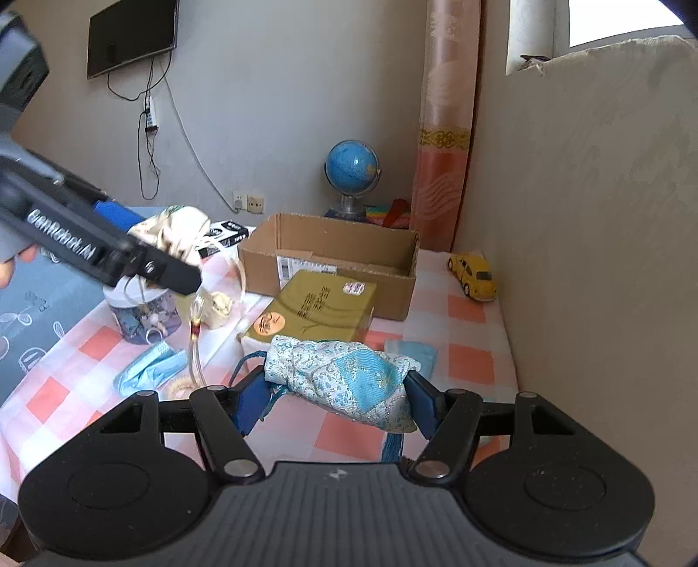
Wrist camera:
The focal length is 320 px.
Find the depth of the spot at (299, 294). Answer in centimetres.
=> 33.7 cm
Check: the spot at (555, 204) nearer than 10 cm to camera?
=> no
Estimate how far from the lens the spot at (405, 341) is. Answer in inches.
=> 13.3 in
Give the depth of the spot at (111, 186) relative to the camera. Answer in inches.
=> 62.3 in
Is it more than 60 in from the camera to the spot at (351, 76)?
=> no
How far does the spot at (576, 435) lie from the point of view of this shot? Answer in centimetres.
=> 5.8 cm
